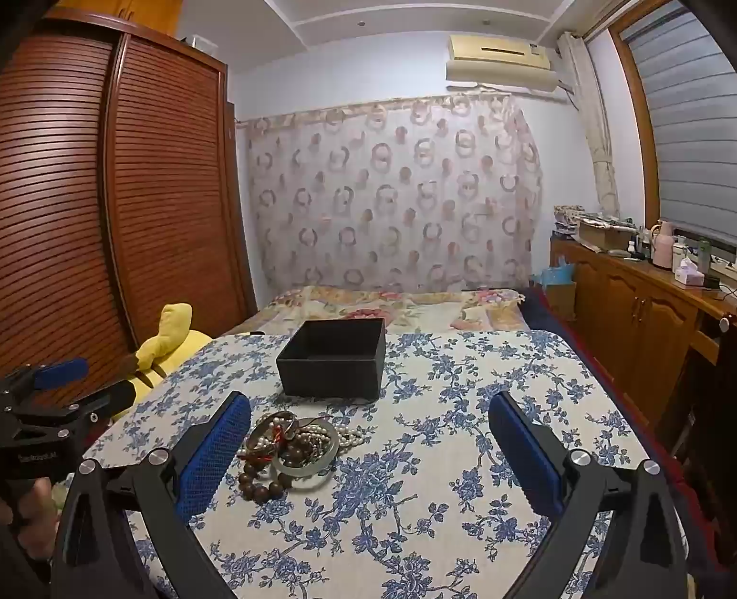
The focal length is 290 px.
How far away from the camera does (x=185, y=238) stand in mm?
1041

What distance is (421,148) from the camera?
1969 millimetres

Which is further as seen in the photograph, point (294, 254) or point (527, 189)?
point (294, 254)

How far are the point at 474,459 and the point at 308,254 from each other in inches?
88.45

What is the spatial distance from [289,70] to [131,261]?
2.163 metres

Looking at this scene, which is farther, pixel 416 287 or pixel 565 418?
pixel 416 287

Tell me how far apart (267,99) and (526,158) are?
216.1 centimetres

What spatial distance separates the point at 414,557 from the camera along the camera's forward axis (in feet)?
0.502

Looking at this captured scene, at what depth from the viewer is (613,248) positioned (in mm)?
1259

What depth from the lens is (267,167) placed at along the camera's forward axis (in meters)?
2.159

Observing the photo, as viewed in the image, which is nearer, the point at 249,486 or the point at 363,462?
the point at 249,486

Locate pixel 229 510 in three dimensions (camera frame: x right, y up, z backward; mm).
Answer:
(-129, -191, -196)

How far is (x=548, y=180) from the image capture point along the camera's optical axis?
185.7cm

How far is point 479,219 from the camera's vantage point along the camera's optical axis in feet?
6.724

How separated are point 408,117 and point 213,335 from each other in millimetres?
1960

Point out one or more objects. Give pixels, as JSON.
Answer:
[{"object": "pale translucent bangle", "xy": [304, 461]}]

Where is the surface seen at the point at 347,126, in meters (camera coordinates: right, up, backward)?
(-0.162, 1.340, -1.989)

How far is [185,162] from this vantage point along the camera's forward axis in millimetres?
986
